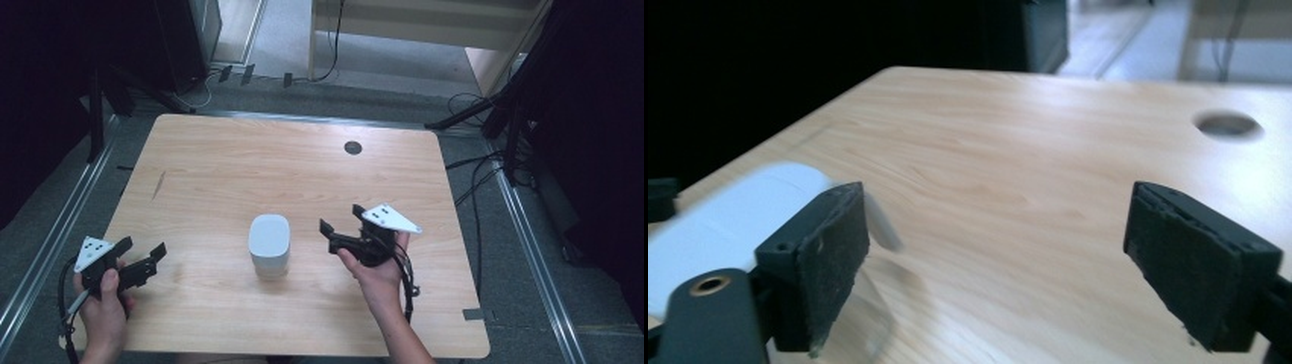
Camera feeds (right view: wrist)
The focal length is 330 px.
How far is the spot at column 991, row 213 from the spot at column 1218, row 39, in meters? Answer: 1.313 meters
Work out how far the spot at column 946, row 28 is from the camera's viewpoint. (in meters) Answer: 1.285 meters
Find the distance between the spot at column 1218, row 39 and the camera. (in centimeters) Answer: 114.2 centimeters
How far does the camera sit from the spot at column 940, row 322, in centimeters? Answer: 21.7 centimeters
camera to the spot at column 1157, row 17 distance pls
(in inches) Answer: 89.7 inches
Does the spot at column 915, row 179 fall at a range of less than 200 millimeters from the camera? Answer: no
